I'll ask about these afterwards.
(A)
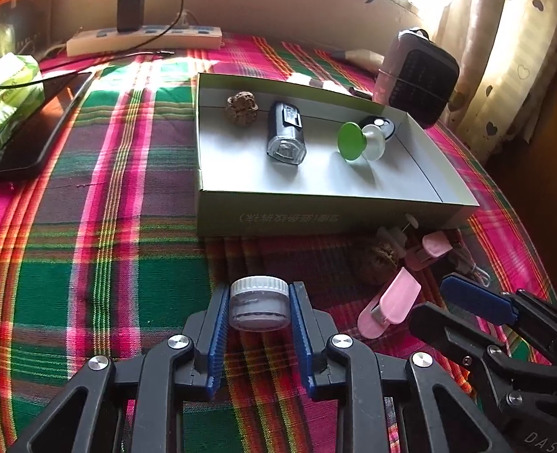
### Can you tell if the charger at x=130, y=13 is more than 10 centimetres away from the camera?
Yes.

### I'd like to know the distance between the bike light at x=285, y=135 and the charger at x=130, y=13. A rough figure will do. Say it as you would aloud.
Thirty-four centimetres.

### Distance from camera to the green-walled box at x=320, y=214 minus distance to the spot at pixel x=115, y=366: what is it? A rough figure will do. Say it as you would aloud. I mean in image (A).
Eight centimetres.

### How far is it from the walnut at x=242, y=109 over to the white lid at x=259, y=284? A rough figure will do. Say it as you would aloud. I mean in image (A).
Fifteen centimetres.

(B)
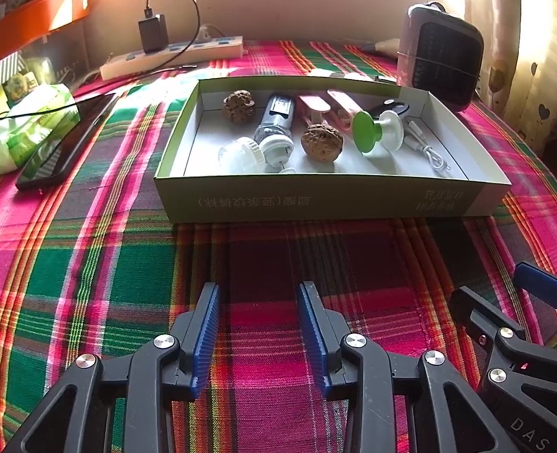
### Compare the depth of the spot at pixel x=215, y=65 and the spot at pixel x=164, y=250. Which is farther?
The spot at pixel x=215, y=65.

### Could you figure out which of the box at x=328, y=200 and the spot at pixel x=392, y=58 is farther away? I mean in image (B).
The spot at pixel x=392, y=58.

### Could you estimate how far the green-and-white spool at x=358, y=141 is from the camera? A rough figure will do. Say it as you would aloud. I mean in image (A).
Twenty-one centimetres.

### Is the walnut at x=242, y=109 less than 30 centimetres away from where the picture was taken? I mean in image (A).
Yes.

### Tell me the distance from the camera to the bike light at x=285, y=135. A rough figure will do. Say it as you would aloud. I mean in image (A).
Nineteen centimetres.

